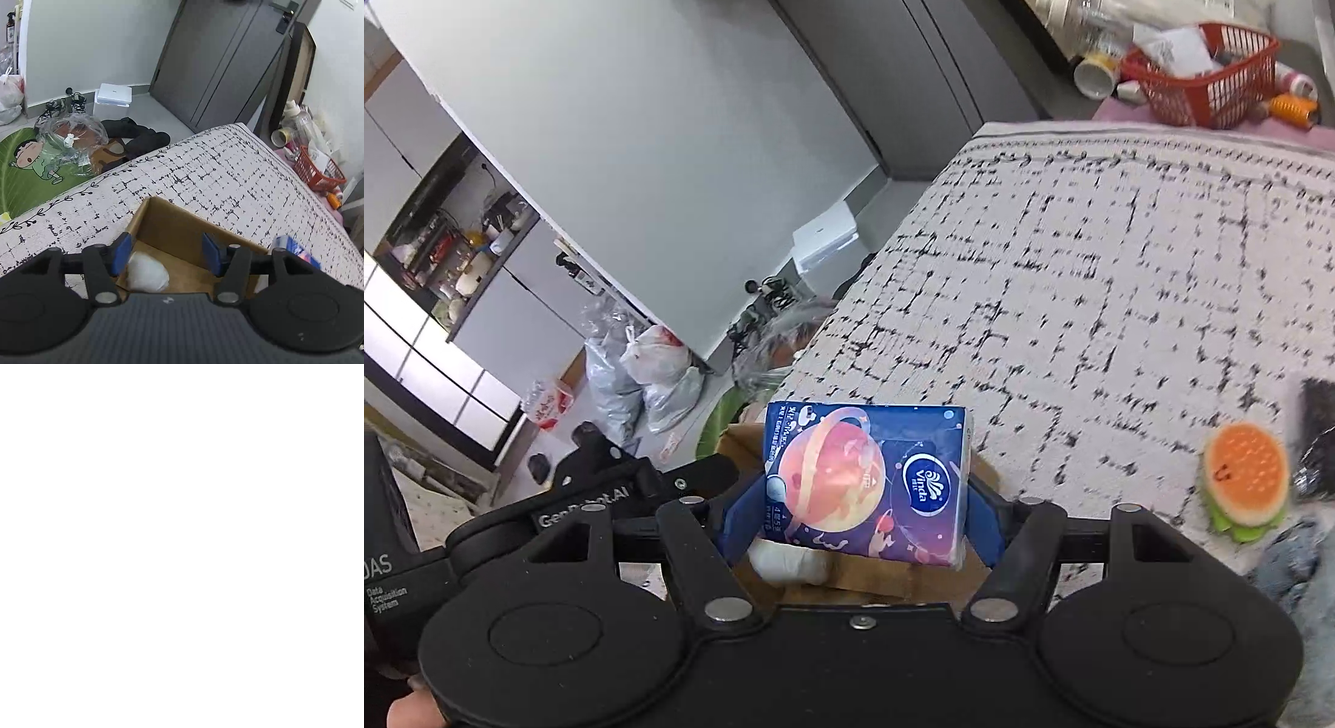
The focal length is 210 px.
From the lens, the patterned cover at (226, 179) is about 40.4 cm away.
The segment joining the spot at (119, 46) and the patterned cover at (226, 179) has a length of 110.6 cm.
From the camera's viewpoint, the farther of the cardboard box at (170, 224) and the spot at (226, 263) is the cardboard box at (170, 224).
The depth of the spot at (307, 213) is 43.7 cm.
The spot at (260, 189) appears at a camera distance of 42.5 cm.
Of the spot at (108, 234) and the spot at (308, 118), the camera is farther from the spot at (308, 118).
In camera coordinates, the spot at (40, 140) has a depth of 80.6 cm.
